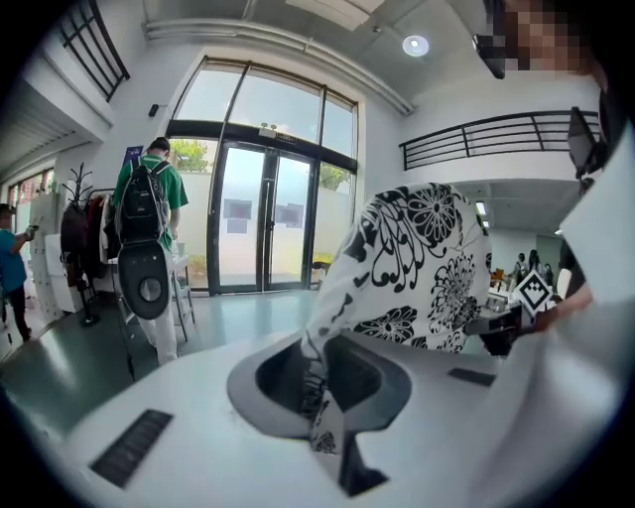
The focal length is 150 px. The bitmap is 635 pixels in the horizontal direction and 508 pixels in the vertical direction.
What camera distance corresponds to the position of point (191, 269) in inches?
68.80

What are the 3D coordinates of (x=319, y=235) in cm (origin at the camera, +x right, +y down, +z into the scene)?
(9.6, -32.8, 261.3)

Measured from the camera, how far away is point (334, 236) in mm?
2762

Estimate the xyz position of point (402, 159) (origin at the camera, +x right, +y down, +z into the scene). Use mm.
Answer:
(2098, -2276, 2916)

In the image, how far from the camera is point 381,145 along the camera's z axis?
8.576ft

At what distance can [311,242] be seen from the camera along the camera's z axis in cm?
251.5

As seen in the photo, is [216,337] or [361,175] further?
[361,175]

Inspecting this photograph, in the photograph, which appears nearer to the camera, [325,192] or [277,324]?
[277,324]

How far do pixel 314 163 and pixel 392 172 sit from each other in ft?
5.913

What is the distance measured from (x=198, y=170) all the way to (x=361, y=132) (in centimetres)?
304.2

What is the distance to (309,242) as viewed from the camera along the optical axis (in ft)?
8.220

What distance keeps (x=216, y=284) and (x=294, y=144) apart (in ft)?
8.156

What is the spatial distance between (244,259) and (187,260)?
94.9 centimetres

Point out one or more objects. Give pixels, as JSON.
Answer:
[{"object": "cloth", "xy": [417, 263]}]

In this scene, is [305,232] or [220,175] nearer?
[220,175]

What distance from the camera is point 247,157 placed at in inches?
73.67

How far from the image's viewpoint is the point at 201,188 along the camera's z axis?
65.52 inches

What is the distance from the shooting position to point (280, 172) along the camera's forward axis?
6.999 ft
